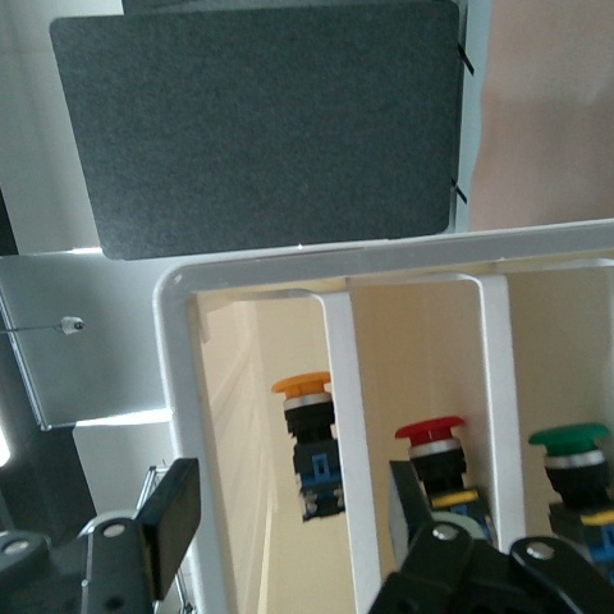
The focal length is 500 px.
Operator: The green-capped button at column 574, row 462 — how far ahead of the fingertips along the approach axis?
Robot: Approximately 7.7 cm.
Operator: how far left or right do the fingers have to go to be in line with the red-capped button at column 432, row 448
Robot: 6.8 cm to the right.
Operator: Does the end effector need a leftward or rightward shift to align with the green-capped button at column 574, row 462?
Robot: My answer: right.
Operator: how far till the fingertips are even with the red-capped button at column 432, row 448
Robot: Roughly 9.6 cm ahead of the tips.
